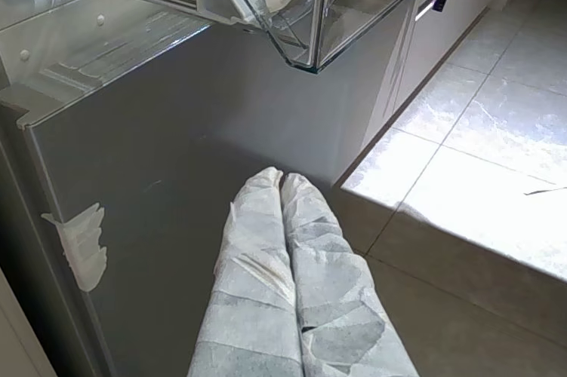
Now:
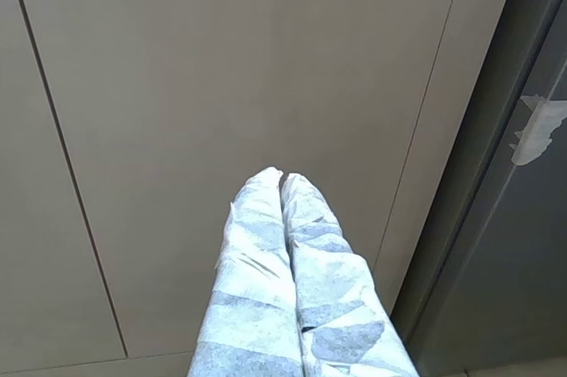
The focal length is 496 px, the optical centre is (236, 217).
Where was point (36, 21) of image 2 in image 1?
out of view
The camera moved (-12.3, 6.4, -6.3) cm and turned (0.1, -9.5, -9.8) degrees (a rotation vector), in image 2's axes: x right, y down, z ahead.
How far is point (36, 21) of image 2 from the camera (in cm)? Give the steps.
Match in image 1: out of view, so can't triangulate
Depth ≈ 47.8 cm
